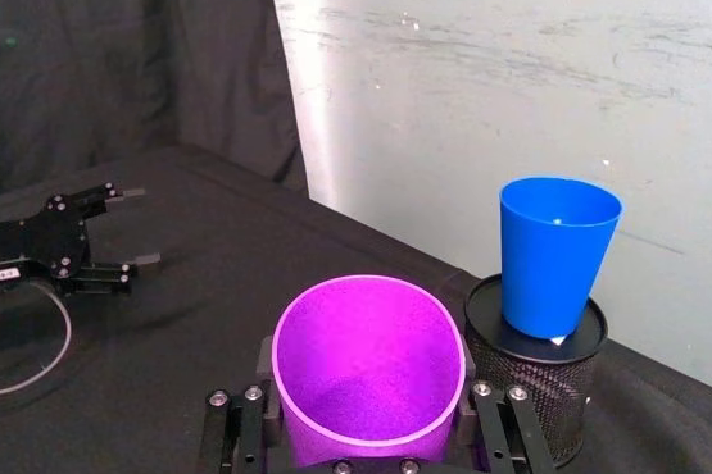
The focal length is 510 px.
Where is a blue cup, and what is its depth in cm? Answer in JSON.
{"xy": [559, 268], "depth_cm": 26.7}
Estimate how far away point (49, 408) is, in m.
0.388
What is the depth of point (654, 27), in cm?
54.5
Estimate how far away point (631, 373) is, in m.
0.384
